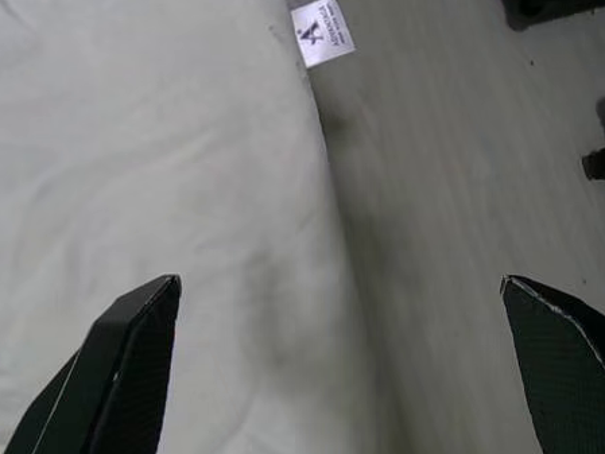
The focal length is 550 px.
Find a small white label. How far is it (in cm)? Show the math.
Position in the image: (322, 30)
Opposite edges: (298, 40), (344, 21)
Size in the image = sqrt((344 - 298)^2 + (40 - 21)^2) = 50 px
Physical size: about 2.6 cm
Distance from the camera = focal length * physical size / size in the image = 550 * 2.6 / 50 = 28.6 cm
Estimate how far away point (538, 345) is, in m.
0.098
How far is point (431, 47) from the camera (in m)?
0.843
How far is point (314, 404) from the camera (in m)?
0.260
